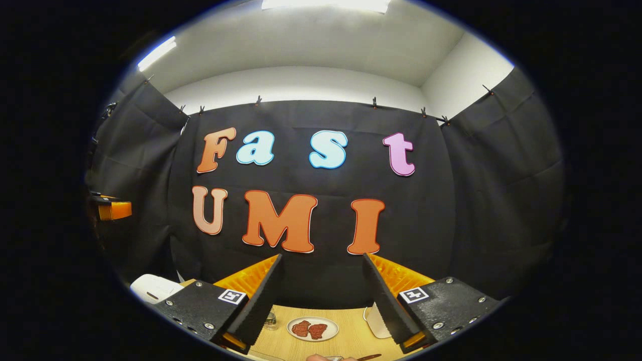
range to the surface at (215, 226) - 28.7 in.
the surface at (319, 176) camera depth - 30.2 in.
range to the surface at (343, 200) - 28.8 in.
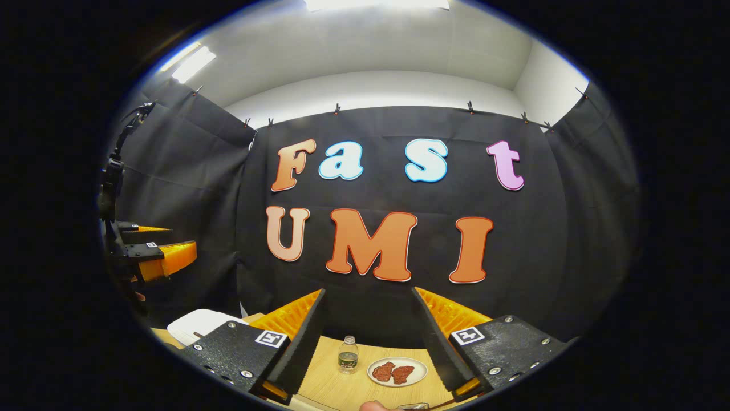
range to the surface at (241, 220) - 39.4 in.
the surface at (429, 149) camera depth - 29.6 in.
range to the surface at (474, 196) - 25.8 in.
